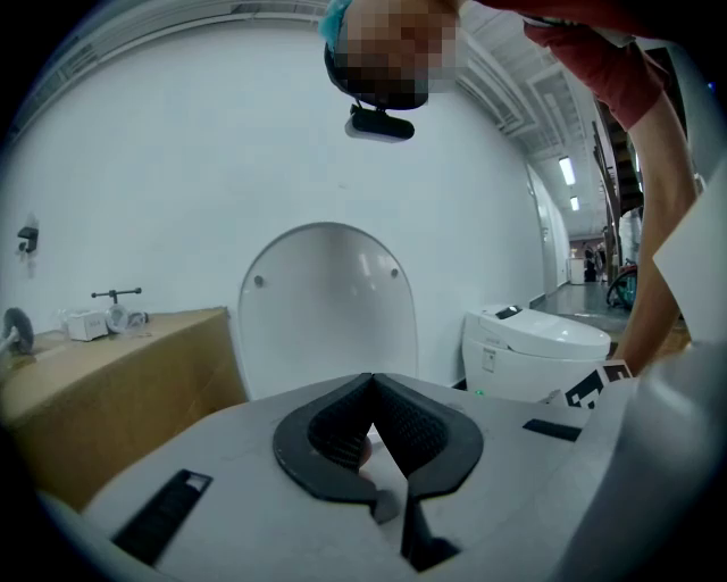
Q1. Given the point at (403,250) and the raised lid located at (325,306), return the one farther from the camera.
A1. The point at (403,250)

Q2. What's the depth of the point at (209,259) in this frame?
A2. 384mm

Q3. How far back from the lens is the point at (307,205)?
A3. 503mm

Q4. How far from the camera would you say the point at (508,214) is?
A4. 1138mm

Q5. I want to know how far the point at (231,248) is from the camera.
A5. 411mm

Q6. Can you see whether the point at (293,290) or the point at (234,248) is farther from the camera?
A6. The point at (234,248)

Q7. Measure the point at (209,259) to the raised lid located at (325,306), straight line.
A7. 395mm

